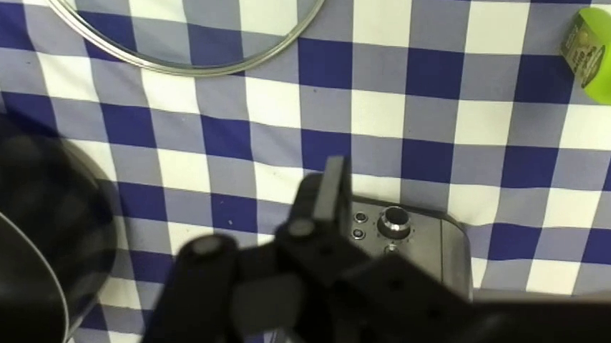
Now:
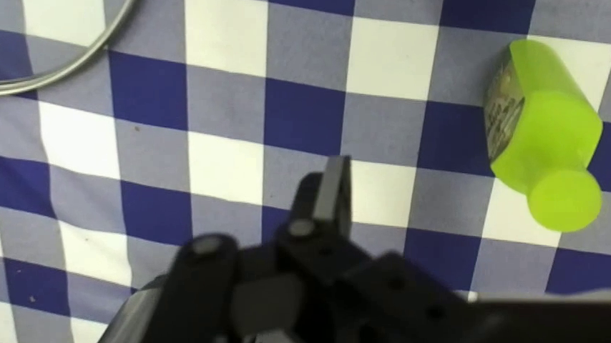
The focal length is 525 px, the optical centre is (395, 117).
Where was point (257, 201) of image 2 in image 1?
[399, 135]
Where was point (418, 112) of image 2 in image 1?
[515, 63]
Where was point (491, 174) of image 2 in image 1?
[568, 100]
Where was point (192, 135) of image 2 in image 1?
[354, 92]
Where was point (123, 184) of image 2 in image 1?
[302, 131]
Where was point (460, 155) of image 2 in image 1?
[545, 90]
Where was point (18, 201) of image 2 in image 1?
[225, 150]
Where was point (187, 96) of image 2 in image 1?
[352, 64]
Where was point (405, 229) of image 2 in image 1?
[504, 146]
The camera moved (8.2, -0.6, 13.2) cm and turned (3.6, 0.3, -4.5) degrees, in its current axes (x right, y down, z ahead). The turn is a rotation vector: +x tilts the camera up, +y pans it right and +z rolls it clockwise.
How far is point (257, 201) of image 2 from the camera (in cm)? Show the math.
In image 1: (399, 135)
Lens distortion: small
With the camera's turn undone = (399, 135) rotated by (-3.6, -0.3, 4.5) degrees = (394, 168)
Disparity in x = 394 − 257 = 137 px
Pixels from centre = 394 − 395 = -1 px
Depth = (focal length × move right − pixels from centre × move ahead) ÷ disparity = (525 × 8.2 − (-1) × 13.2) ÷ 137 = (4305 − (-13.2)) ÷ 137 = 4318.2 ÷ 137 = 31.5 cm
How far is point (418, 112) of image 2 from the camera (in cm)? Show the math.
In image 1: (515, 63)
Lens distortion: small
With the camera's turn undone = (515, 63) rotated by (-3.6, -0.3, 4.5) degrees = (514, 106)
Disparity in x = 514 − 418 = 96 px
Pixels from centre = 514 − 395 = 119 px
Depth = (focal length × move right − pixels from centre × move ahead) ÷ disparity = (525 × 8.2 − 119 × 13.2) ÷ 96 = (4305 − 1570.8) ÷ 96 = 2734.2 ÷ 96 = 28.5 cm
